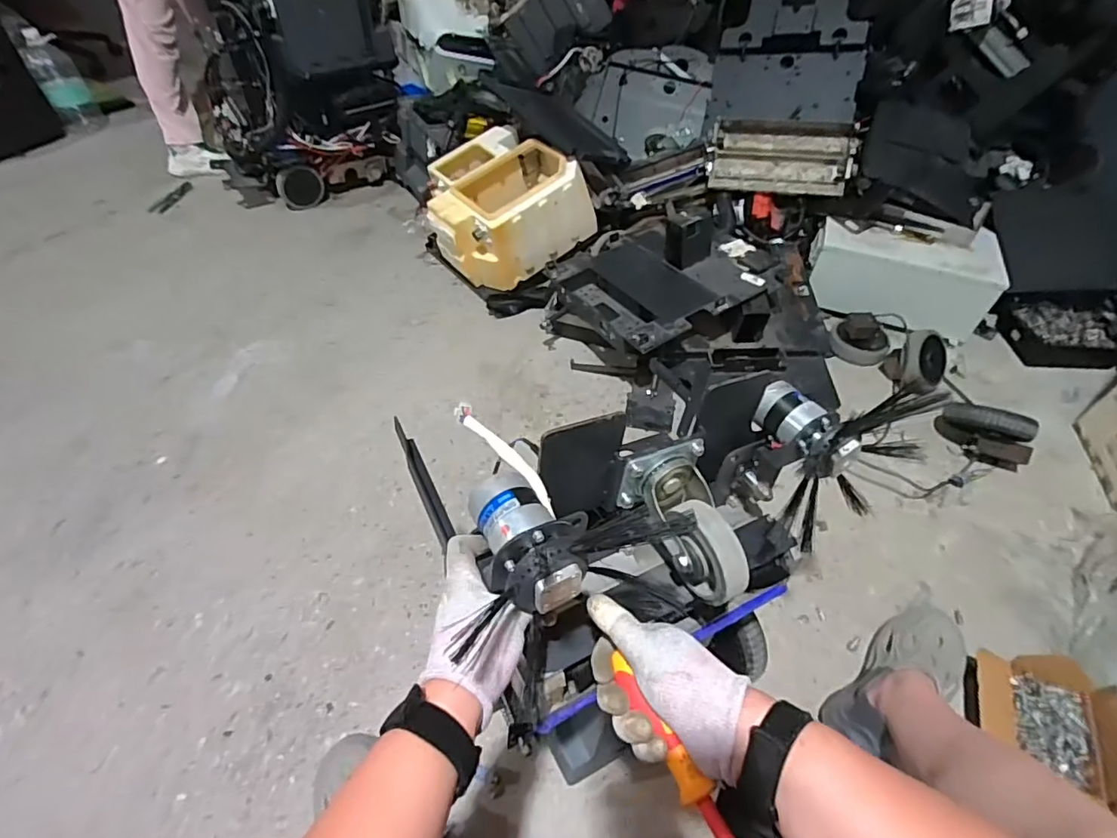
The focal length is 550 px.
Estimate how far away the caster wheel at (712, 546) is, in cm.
53.1
